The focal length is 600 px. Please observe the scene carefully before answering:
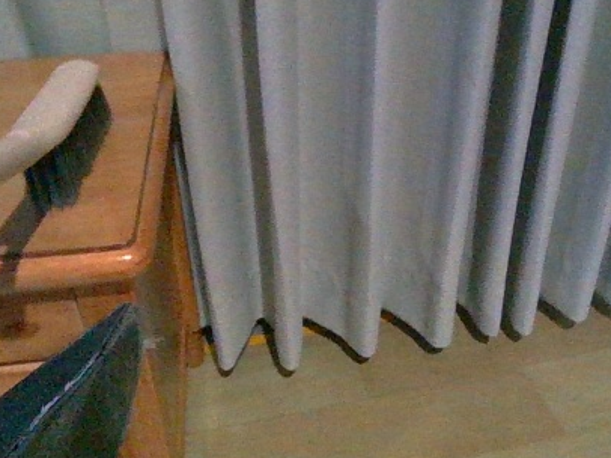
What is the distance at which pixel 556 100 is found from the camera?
780 millimetres

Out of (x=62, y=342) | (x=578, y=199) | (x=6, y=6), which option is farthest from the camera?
(x=578, y=199)

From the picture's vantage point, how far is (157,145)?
1.751 ft

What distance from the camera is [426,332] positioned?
3.323ft

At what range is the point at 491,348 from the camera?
3.391ft

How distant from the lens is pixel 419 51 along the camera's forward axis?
0.758 metres

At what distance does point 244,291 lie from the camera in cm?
94.0

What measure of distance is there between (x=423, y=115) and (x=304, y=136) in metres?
0.168

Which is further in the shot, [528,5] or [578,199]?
[578,199]

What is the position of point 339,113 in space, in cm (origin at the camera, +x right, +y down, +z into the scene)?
(4.7, -15.8, 81.5)

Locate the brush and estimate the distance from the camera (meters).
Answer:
(18, 149), 0.388 meters

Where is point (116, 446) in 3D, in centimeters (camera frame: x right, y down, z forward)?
(-2.9, 3.4, 9.7)

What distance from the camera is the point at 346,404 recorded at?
0.944 metres

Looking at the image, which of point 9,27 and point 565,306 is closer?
point 9,27

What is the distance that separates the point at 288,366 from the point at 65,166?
58.5cm

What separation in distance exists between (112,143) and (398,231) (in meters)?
0.517

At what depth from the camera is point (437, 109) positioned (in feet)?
2.633

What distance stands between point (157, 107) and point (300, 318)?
441 millimetres
